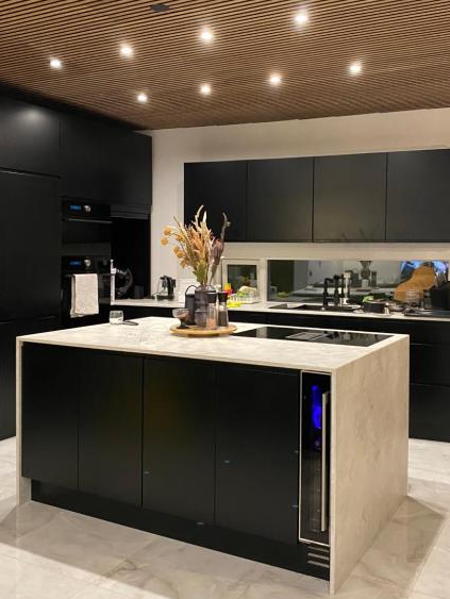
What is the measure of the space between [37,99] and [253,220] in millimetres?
2161

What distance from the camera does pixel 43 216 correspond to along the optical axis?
5.24 metres

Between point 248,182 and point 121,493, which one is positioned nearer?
point 121,493

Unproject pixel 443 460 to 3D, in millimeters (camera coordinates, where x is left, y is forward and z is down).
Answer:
(-1543, 4484, 1135)

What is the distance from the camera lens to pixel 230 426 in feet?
9.81

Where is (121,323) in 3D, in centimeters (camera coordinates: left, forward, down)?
(65, 410, 15)

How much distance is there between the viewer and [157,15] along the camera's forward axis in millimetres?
3417

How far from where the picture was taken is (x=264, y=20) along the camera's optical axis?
3432 millimetres

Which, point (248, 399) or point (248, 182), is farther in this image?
point (248, 182)

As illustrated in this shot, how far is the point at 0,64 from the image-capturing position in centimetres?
448

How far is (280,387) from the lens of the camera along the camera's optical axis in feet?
9.35

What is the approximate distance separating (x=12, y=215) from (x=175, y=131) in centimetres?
223

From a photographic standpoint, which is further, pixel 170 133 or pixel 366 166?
pixel 170 133

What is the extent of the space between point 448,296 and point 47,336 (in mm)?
3172

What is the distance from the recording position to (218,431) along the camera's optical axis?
3.03m

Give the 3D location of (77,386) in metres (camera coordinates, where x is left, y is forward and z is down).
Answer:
(0.79, 3.47, 0.46)

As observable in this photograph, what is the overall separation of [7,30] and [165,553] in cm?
303

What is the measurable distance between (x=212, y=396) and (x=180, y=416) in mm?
215

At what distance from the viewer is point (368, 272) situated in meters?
5.80

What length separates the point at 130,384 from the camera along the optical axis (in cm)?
328

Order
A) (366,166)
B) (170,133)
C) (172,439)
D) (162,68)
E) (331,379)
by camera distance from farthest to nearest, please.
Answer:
(170,133) → (366,166) → (162,68) → (172,439) → (331,379)

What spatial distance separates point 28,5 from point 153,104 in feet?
7.25

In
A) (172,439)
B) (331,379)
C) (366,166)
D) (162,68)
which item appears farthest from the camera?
(366,166)
